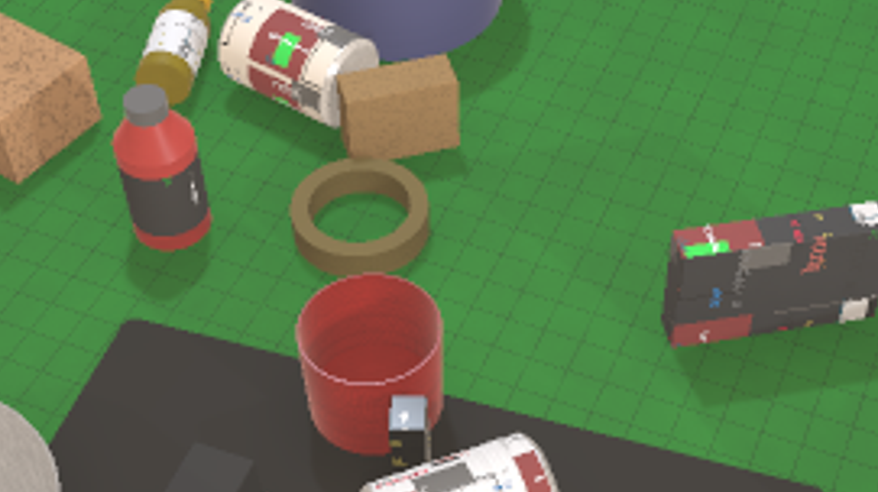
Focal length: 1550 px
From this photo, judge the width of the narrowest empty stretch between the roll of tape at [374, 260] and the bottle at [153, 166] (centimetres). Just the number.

6

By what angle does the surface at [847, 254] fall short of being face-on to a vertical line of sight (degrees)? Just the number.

90

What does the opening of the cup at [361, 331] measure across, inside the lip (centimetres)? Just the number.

9

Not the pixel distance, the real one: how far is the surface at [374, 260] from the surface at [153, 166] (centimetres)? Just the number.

17

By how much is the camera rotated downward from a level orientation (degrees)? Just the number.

47

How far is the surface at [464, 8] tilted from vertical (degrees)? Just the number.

3

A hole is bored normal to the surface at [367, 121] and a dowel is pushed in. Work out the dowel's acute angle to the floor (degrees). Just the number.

1

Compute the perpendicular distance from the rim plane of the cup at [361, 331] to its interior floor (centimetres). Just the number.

7

